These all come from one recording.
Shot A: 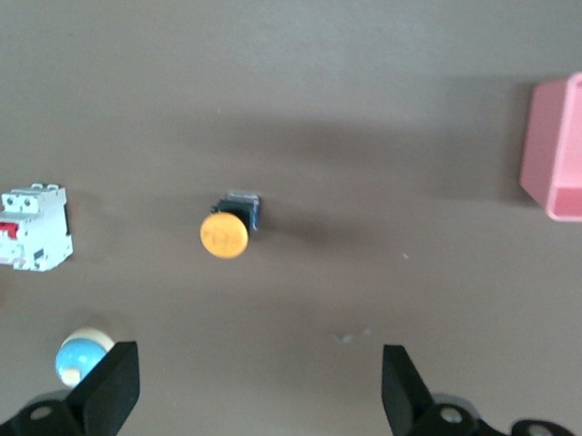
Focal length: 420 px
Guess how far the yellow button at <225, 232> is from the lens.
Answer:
34.1 cm
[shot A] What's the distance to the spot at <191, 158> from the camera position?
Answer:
40.3 cm
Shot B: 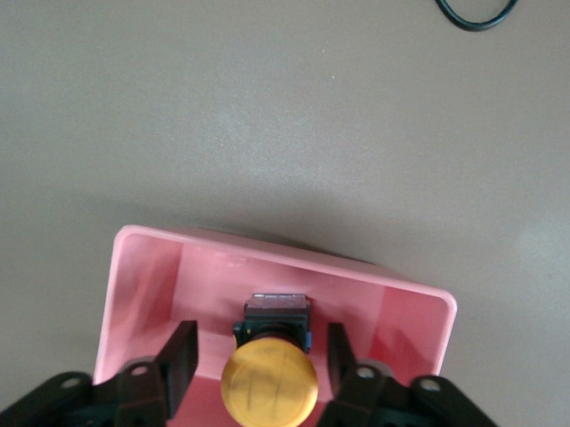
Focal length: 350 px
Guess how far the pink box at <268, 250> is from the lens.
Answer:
15.4 cm
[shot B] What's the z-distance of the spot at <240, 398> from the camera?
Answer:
13.2 cm
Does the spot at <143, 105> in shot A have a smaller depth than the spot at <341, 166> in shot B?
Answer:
nope
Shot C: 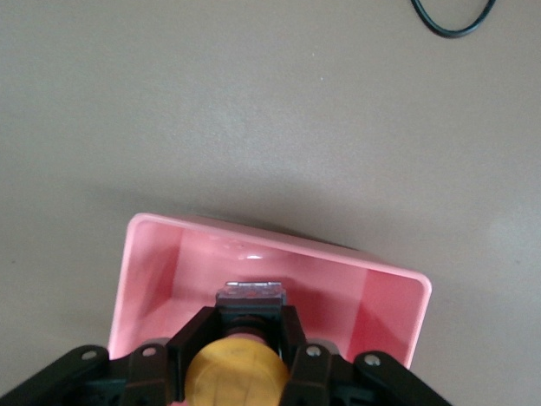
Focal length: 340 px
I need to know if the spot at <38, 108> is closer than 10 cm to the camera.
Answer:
nope
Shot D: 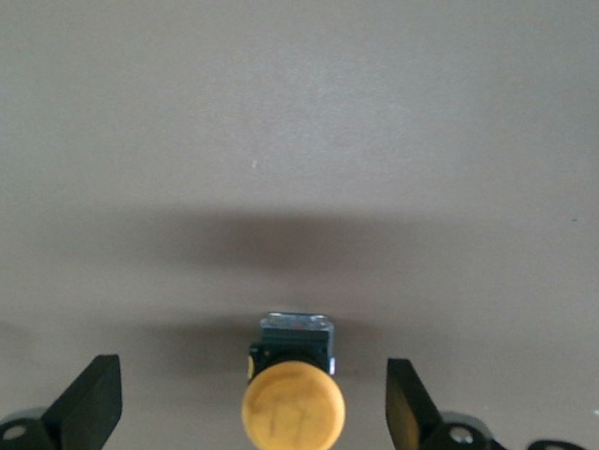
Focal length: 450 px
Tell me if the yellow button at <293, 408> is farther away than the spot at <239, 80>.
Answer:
nope
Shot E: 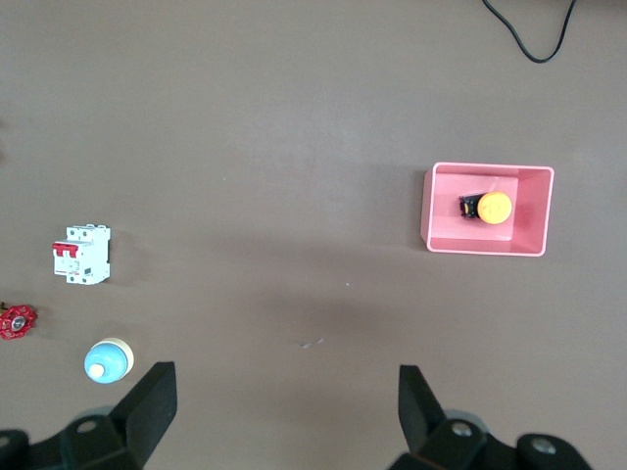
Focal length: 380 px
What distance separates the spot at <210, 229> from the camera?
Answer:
54.5 cm
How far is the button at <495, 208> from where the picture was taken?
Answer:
44.4 cm
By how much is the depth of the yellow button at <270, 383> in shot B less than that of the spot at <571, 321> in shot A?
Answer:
28.7 cm
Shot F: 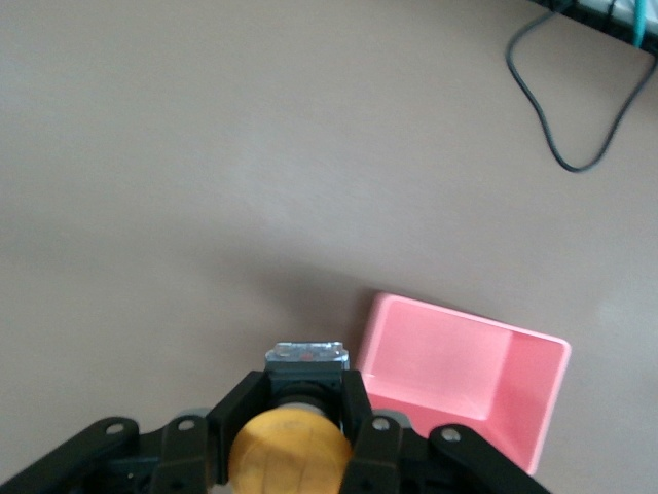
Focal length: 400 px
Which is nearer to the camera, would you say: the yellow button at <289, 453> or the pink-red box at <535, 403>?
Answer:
the yellow button
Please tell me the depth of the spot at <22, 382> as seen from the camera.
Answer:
34.9 cm
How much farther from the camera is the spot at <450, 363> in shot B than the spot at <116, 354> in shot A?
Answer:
7.9 cm
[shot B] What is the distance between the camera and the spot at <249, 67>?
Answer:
20.3 cm
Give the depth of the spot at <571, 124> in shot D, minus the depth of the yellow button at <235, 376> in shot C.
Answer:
11.6 cm
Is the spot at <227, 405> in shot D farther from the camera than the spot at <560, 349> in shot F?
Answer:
nope
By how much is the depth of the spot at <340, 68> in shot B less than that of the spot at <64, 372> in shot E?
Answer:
38.0 cm
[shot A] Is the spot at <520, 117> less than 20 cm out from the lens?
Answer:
nope
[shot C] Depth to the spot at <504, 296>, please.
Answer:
22.7 cm
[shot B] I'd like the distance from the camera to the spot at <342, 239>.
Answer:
21.1 cm
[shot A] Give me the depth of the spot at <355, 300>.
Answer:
43.5 cm
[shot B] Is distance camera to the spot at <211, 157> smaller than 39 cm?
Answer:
yep
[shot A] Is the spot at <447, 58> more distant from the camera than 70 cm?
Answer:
nope
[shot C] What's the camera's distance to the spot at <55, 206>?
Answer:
22.6 cm
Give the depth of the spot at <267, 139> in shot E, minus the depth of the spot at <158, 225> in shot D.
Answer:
28.3 cm
